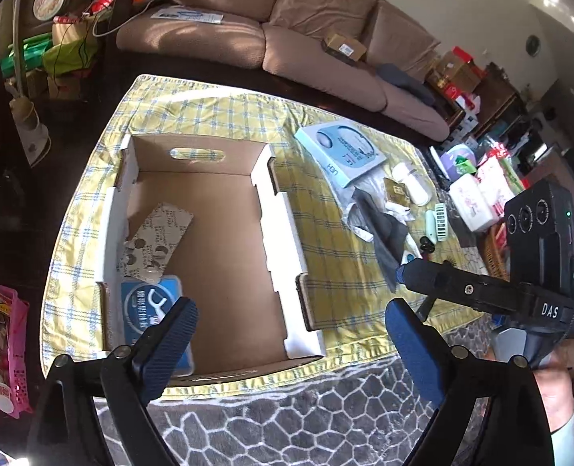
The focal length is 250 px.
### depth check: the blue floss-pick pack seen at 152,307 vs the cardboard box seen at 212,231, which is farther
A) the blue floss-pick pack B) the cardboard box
B

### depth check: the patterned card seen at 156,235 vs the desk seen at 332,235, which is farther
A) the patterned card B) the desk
B

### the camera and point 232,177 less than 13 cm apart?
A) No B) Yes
A

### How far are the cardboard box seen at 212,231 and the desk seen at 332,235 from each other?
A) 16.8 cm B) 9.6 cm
A

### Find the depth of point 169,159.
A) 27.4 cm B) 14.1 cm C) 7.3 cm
A

